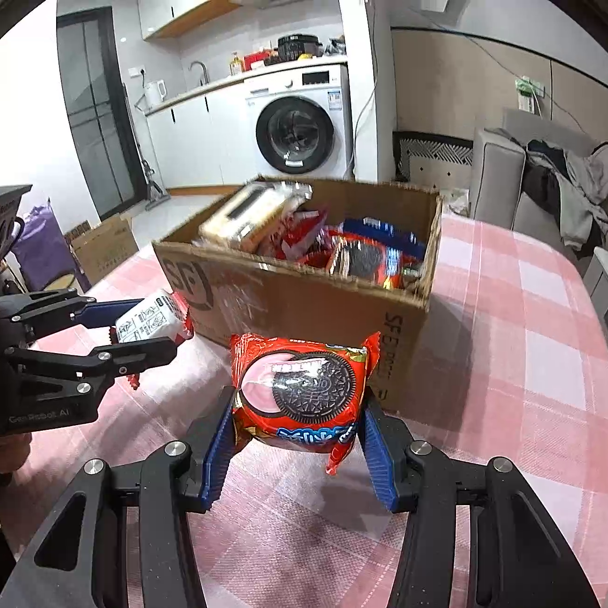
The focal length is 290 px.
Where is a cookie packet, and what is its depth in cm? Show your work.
Location: (300, 391)
Edges: (232, 404), (361, 403)
Apparent size = √((361 - 232)² + (404 - 403)²) = 129 px
Real size ≈ 4.9 cm
Distance = focal length · real size / apparent size = 290 · 4.9 / 129 = 11.0 cm
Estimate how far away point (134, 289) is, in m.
0.428
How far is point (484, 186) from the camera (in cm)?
114.3
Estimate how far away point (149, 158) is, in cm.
254.4
